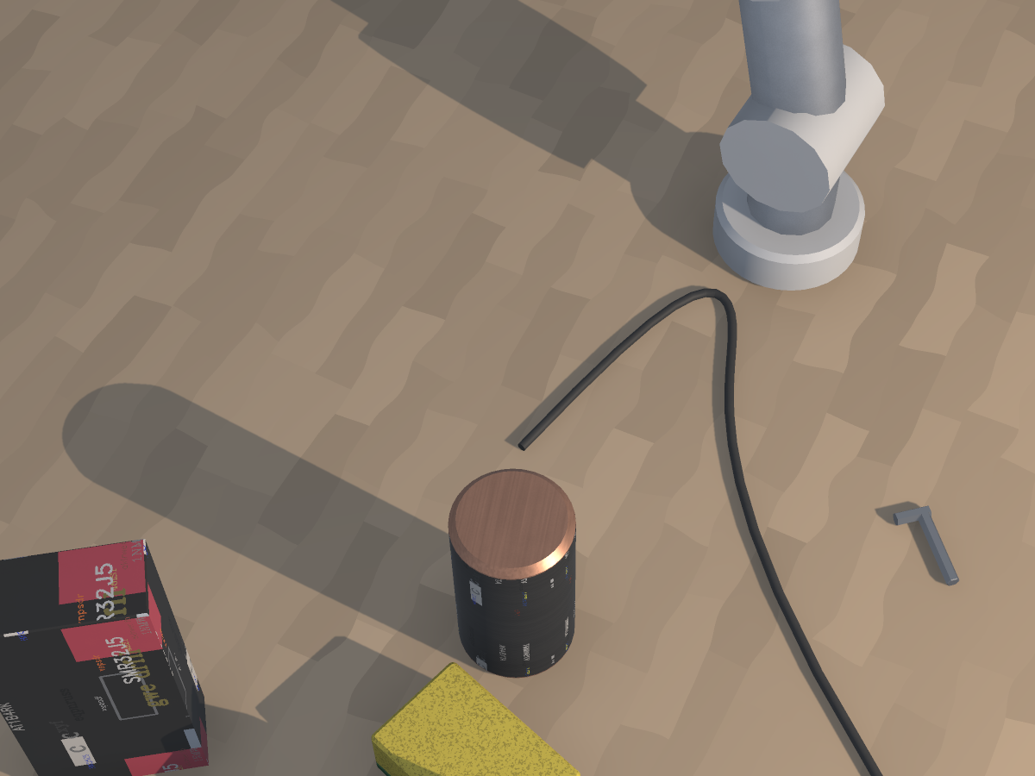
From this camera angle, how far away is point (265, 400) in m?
1.13

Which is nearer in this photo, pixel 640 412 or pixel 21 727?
pixel 21 727

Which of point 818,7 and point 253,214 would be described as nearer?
point 818,7

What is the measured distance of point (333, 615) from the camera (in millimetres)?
1044

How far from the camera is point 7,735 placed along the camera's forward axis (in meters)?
1.01

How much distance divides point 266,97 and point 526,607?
1.616 feet

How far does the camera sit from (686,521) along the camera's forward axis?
107.5cm

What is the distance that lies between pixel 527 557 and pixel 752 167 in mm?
313

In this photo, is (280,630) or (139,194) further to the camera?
(139,194)

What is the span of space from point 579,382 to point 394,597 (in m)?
0.18

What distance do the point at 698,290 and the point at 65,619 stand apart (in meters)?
0.49

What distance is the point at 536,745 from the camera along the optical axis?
956 millimetres

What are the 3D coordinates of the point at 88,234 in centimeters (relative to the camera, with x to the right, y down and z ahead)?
(-28.5, -10.2, 121.0)

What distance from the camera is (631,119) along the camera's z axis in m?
1.26

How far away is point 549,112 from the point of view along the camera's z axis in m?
1.26

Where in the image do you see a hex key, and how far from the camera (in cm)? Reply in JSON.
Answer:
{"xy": [931, 539], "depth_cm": 105.7}

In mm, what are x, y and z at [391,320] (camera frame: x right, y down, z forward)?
(-81, -43, 1164)

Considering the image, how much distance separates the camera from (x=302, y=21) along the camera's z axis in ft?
4.33
